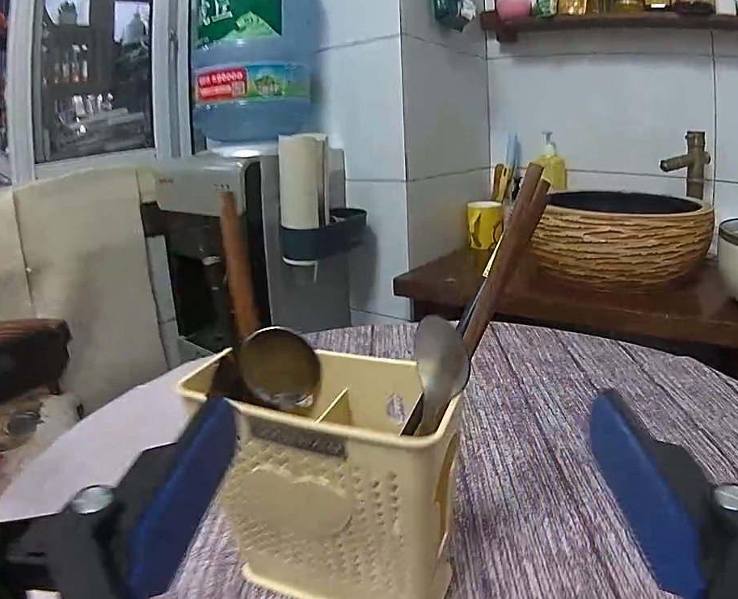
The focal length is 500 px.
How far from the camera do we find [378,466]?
20.9 centimetres

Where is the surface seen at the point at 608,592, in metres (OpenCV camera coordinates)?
(0.148, 0.194, 0.254)

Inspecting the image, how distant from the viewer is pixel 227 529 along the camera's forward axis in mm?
342

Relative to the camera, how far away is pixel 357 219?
38.40 inches

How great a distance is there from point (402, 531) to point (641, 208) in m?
0.972

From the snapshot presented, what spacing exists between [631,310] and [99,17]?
125.7cm

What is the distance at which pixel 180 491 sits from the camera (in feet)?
0.297

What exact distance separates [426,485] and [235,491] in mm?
114

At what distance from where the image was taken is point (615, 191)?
3.268 ft

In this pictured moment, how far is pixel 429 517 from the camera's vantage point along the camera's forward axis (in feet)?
0.719

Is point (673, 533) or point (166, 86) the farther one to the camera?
point (166, 86)

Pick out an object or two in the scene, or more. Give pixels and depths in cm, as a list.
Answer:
- cream plastic utensil holder (345, 480): 22.2 cm
- woven basin (619, 238): 72.1 cm
- purple cloth (572, 587): 26.6 cm

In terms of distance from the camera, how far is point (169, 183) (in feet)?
3.217

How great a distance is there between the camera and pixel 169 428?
1.556 feet

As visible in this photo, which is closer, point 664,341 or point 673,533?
point 673,533

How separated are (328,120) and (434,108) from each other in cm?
23.4

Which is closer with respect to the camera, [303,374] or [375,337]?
[303,374]

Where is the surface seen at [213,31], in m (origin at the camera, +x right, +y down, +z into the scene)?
(-0.316, -0.517, 0.842)
